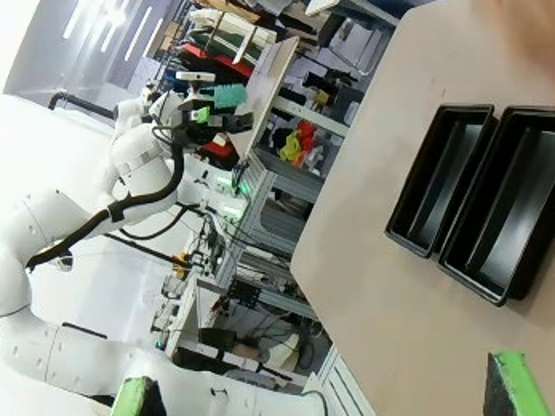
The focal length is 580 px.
the surface at (x=10, y=143) camera range: 13.1 ft
point-to-point distance the surface at (x=283, y=284)–the surface at (x=8, y=380): 6.8 ft
spatial distance the surface at (x=96, y=146) to the surface at (x=303, y=336): 6.7 ft
depth reading for the surface at (x=96, y=146): 13.4 ft
range to the surface at (x=303, y=336): 11.0 ft
the surface at (x=162, y=282)/the surface at (x=8, y=380) farther from lens: the surface at (x=8, y=380)
